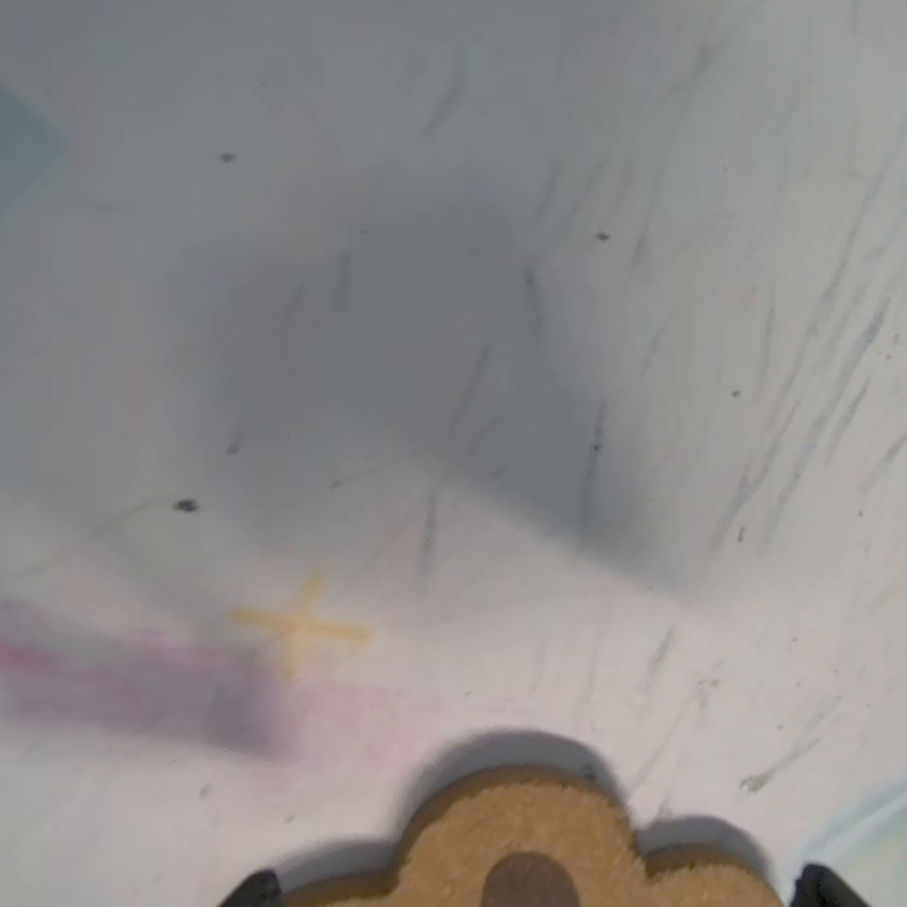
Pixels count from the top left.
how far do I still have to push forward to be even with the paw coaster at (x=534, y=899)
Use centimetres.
~1.9 cm

